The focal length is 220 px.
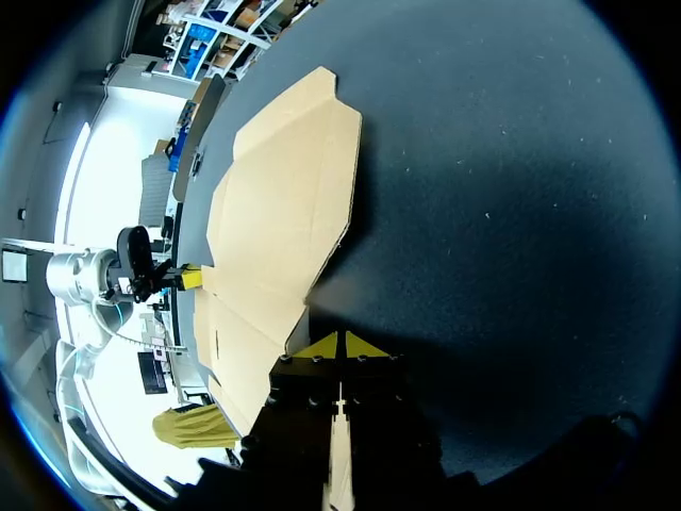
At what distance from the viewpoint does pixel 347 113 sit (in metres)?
0.12

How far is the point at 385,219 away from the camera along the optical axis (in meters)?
0.10

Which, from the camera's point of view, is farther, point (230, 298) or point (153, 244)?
point (153, 244)

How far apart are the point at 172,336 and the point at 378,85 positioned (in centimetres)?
156.2

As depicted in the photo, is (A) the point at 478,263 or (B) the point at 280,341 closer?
(A) the point at 478,263

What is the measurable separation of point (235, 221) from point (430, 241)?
7.75 inches

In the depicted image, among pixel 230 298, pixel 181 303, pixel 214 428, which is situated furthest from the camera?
pixel 214 428

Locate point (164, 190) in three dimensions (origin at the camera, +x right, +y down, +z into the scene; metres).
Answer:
(-2.302, -0.850, 2.121)

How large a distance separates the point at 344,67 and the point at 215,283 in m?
0.27

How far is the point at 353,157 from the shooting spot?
0.11m

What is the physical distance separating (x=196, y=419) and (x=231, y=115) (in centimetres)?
244.4

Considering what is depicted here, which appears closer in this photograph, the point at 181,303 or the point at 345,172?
the point at 345,172

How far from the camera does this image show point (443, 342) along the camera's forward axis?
75 millimetres

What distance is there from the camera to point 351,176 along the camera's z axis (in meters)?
0.11

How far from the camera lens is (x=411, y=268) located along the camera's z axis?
0.286 ft

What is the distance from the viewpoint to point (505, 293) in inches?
2.40

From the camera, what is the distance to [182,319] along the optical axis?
518 millimetres

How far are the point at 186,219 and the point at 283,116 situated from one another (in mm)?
531

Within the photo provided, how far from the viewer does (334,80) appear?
5.05 inches

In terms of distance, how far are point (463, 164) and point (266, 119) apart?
20.4 cm

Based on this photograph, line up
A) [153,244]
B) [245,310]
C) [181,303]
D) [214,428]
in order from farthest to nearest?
[214,428], [153,244], [181,303], [245,310]

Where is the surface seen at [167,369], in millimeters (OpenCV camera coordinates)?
(-2452, 1592, 2107)

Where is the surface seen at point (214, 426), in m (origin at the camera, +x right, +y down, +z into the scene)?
(-1.270, 1.682, 1.455)
